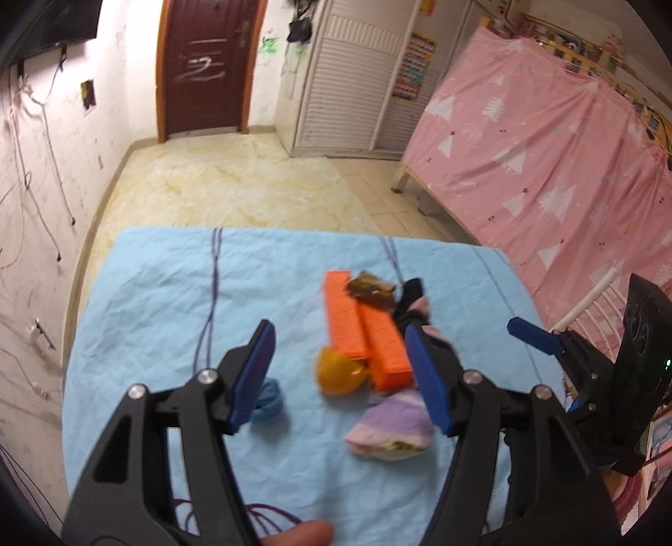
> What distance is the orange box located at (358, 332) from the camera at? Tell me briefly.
Its depth is about 19.8 cm.
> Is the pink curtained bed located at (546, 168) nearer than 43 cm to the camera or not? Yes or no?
no
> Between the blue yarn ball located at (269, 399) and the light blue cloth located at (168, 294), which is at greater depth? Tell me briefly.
I think the light blue cloth.
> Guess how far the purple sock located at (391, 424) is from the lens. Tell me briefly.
14.7 cm or so.
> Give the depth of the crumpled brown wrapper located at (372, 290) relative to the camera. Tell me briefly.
22.9 cm from the camera.
